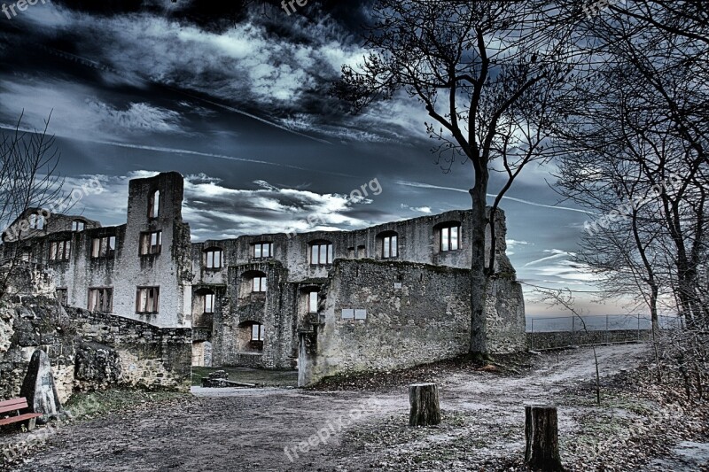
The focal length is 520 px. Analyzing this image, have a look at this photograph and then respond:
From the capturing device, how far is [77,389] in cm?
1073

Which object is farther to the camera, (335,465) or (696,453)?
(696,453)

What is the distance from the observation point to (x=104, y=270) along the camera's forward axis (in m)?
27.3

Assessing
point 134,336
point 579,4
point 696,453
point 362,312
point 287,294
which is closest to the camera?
point 579,4

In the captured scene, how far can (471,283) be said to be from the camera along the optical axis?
55.6 feet

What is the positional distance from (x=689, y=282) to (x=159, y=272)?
23.1 m

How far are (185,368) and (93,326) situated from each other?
2.32 meters

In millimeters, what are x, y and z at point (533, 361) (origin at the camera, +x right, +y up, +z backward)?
(5980, -4214, -17422)

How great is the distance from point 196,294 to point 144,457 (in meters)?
22.1

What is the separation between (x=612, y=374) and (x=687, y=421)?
4.40 m

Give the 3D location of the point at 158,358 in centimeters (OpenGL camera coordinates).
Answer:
(-467, -291, -1238)

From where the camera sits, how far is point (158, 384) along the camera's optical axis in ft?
40.3

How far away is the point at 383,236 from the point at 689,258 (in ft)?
73.9

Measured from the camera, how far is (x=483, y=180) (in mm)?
16625

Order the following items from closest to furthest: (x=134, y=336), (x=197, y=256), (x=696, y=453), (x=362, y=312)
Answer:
1. (x=696, y=453)
2. (x=134, y=336)
3. (x=362, y=312)
4. (x=197, y=256)

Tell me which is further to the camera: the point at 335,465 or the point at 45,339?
the point at 45,339

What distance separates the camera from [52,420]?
8.81 metres

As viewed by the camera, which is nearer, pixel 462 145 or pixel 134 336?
pixel 134 336

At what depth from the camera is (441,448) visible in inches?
275

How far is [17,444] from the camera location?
292 inches

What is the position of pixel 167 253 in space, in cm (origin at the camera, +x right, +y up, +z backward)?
(-897, -85, -2491)

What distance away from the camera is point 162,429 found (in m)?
8.51

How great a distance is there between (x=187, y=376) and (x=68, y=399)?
2876 millimetres
